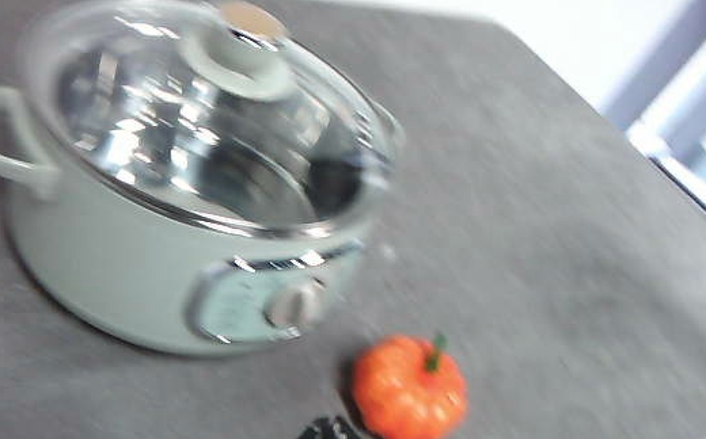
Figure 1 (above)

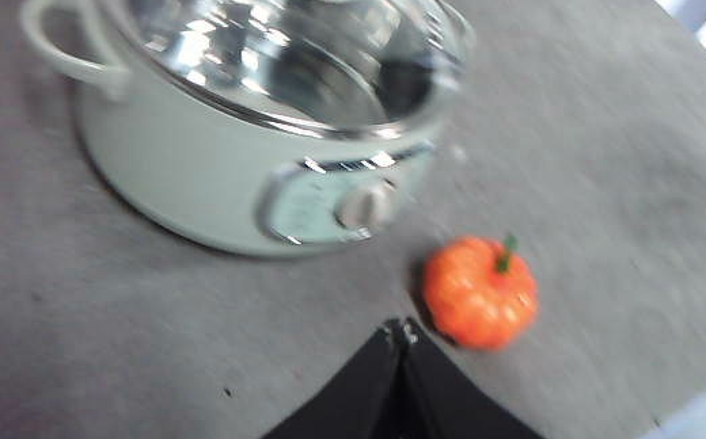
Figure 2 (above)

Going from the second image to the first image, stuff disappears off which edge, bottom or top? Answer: Bottom.
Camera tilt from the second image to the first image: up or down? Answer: Up.
